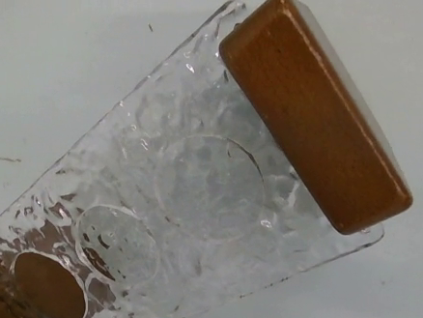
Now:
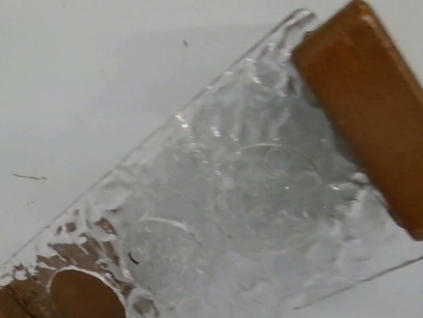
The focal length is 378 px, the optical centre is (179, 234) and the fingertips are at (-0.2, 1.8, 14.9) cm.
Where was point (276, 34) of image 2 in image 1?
[210, 25]
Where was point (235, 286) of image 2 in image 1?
[183, 273]
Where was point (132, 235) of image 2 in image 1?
[86, 220]
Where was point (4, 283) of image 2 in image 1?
out of view
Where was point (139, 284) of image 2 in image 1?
[95, 268]
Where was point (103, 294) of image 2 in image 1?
[63, 277]
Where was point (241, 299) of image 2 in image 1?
[190, 285]
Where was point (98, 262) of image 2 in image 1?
[55, 246]
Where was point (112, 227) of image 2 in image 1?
[67, 212]
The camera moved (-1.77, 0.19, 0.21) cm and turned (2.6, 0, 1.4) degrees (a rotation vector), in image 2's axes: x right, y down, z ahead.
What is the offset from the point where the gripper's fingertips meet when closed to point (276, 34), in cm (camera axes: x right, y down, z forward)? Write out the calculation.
Match in image 1: (210, 25)
Lens distortion: small
Corrected for the turn = (210, 25) rotated by (-2.6, 0, -1.4) degrees = (204, 46)
Shift in x = 204 − 276 = -72 px
Pixels from centre = 204 − 179 = 25 px
Depth = (focal length × move right − pixels from centre × move ahead) ÷ shift = (378 × (-1.77) − 25 × 0.21) ÷ (-72) = (-669.06 − 5.25) ÷ (-72) = -674.31 ÷ (-72) = 9.4 cm
Right of the camera = (x − centre x) × depth ÷ focal length = (276 − 179) × 9.4 ÷ 378 = 2.4 cm
Down from the camera = (y − centre y) × depth ÷ focal length = (34 − 234) × 9.4 ÷ 378 = -5.0 cm
From the fingertips = (right, down, depth) − fingertips = (2.4, -5.0, 9.4) − (-0.2, 1.8, 14.9) = (2.6, -6.8, -5.5) cm
Is that point where the fingertips would close? no
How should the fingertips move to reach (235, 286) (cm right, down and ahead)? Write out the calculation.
Match in image 1: (183, 273)
Lens distortion: small
Corrected for the turn = (183, 273) rotated by (-2.6, 0, -1.4) degrees = (184, 290)
Shift in x = 184 − 235 = -51 px
Pixels from centre = 184 − 179 = 5 px
Depth = (focal length × move right − pixels from centre × move ahead) ÷ shift = (378 × (-1.77) − 5 × 0.21) ÷ (-51) = (-669.06 − 1.05) ÷ (-51) = -670.11 ÷ (-51) = 13.1 cm
Right of the camera = (x − centre x) × depth ÷ focal length = (235 − 179) × 13.1 ÷ 378 = 1.9 cm
Down from the camera = (y − centre y) × depth ÷ focal length = (286 − 234) × 13.1 ÷ 378 = 1.8 cm
From the fingertips = (right, down, depth) − fingertips = (1.9, 1.8, 13.1) − (-0.2, 1.8, 14.9) = (2.1, 0.0, -1.8) cm
Is that point where the fingertips would close? maybe
